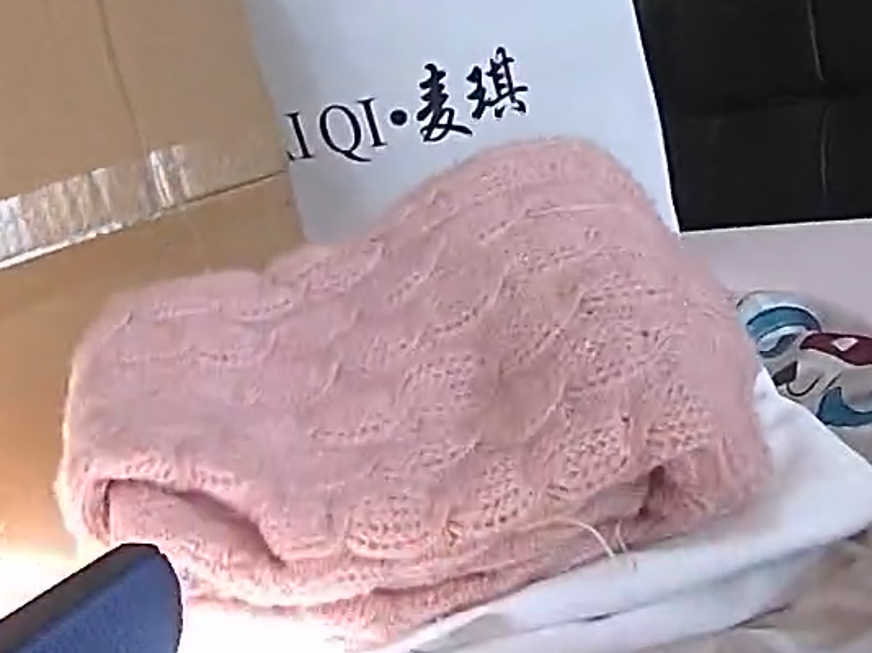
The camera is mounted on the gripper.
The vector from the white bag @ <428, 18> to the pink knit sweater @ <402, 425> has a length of 34.7 cm.
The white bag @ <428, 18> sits 62.7 cm from the camera.
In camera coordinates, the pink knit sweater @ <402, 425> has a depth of 32.7 cm.
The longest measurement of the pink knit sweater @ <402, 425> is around 18.4 cm.
